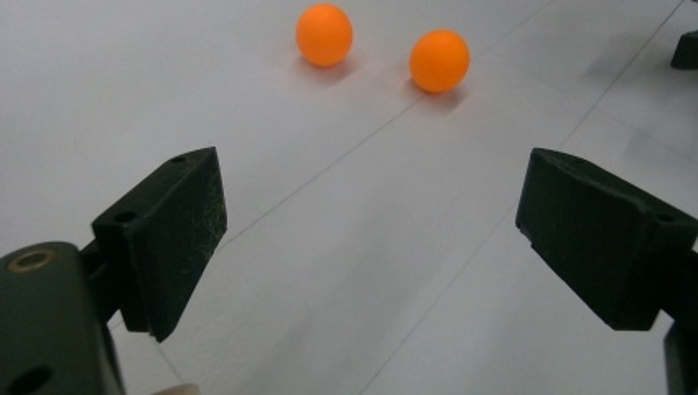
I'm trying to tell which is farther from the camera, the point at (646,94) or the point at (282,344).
point at (646,94)
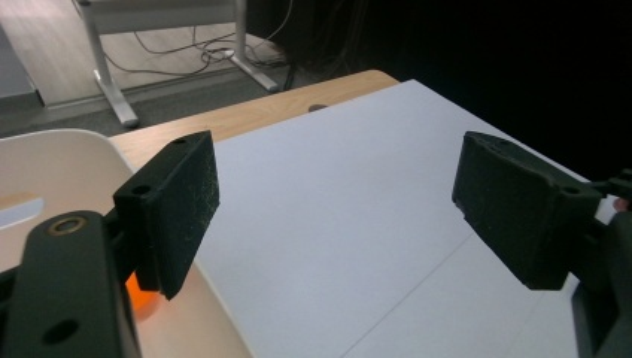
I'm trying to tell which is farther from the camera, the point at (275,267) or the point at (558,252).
point at (275,267)
